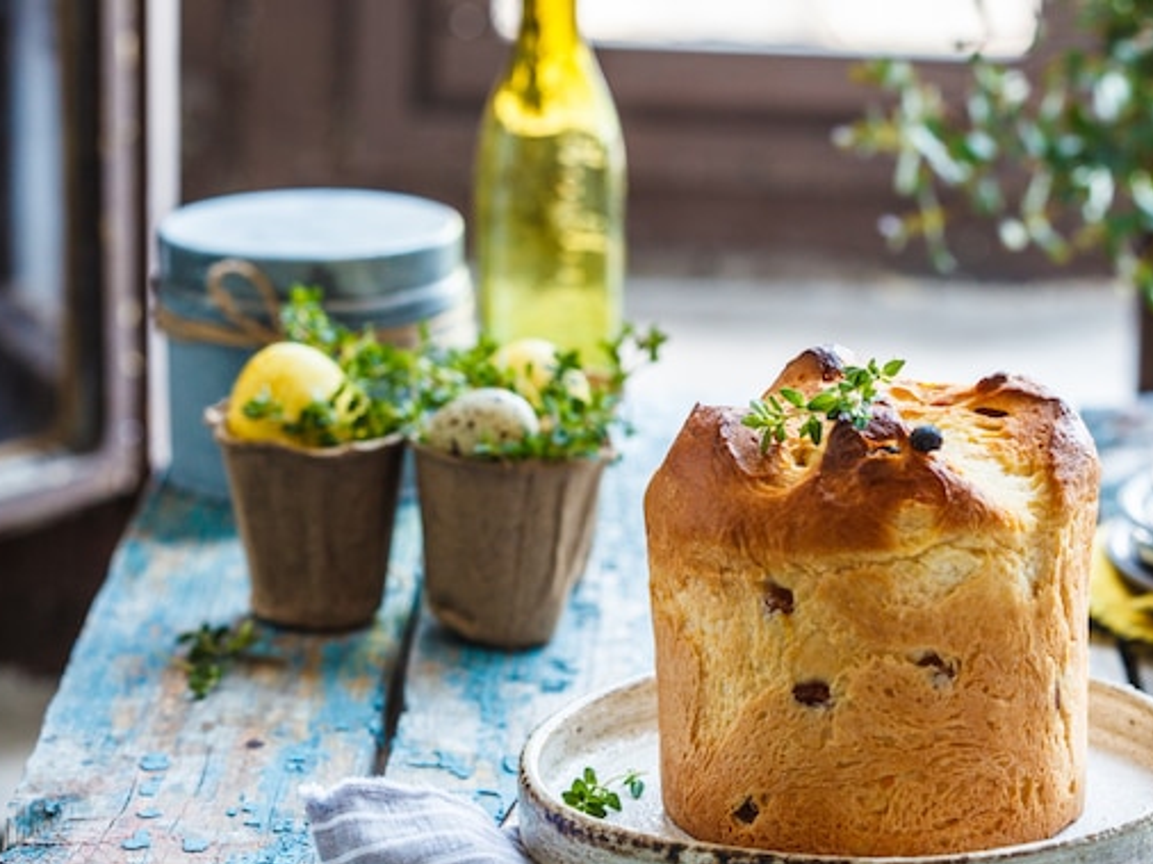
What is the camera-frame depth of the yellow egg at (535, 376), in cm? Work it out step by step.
Edges: (519, 339), (587, 401)
Real size parallel to the image plane ~ 2.9 cm
Apparent size = sqrt((587 - 519)**2 + (401 - 339)**2) = 92 px
Focal length ~ 3680 px
Depth = focal length * real size / apparent size = 3680 * 2.9 / 92 = 116.0 cm
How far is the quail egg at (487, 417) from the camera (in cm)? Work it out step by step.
Edges: (421, 437), (532, 406)
Real size parallel to the image plane ~ 3.5 cm
Apparent size = sqrt((532 - 421)**2 + (437 - 406)**2) = 115 px
Depth = focal length * real size / apparent size = 3680 * 3.5 / 115 = 112.0 cm
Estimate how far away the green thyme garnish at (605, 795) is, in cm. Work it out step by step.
Edges: (563, 790), (641, 797)
Real size parallel to the image plane ~ 2.1 cm
Apparent size = sqrt((641 - 563)**2 + (797 - 790)**2) = 78 px
Depth = focal length * real size / apparent size = 3680 * 2.1 / 78 = 99.1 cm
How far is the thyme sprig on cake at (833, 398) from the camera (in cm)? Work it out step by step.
Edges: (741, 422), (904, 365)
Real size parallel to the image plane ~ 4.4 cm
Apparent size = sqrt((904 - 741)**2 + (422 - 365)**2) = 173 px
Depth = focal length * real size / apparent size = 3680 * 4.4 / 173 = 93.6 cm
